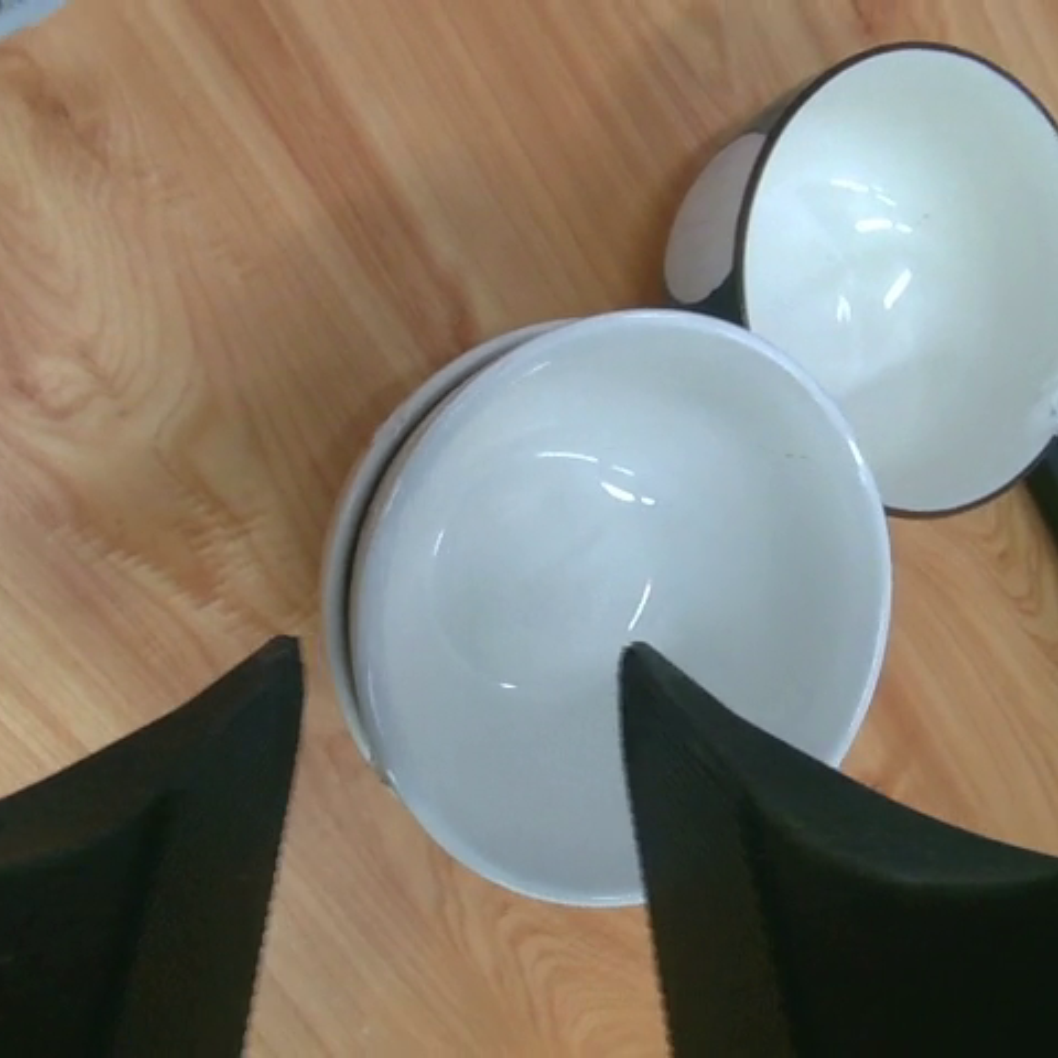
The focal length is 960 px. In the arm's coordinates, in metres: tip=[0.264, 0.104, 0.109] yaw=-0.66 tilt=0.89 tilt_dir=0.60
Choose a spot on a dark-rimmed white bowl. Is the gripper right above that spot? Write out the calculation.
Dark-rimmed white bowl: at (922, 265)
Where the gripper would land: (404, 632)
Error right in the image ≈ 0.162 m
Error up in the image ≈ 0.093 m
Image right, in the arm's axes = (cos(yaw), sin(yaw)) = (cos(-0.66), sin(-0.66)) = (0.790, -0.613)
Image up, in the arm's axes = (-sin(yaw), cos(yaw)) = (0.613, 0.790)
Move = error right × image right + error up × image up = 0.162 × (0.790, -0.613) + 0.093 × (0.613, 0.790) = (0.185, -0.026) m
Goal = tip + move = (0.264, 0.104) + (0.185, -0.026) = (0.449, 0.078) m
Length of the move = √(0.185² + (-0.026)²) = 0.187 m
Lined up (within 0.02 m)? 0.187 ≥ 0.02, so no
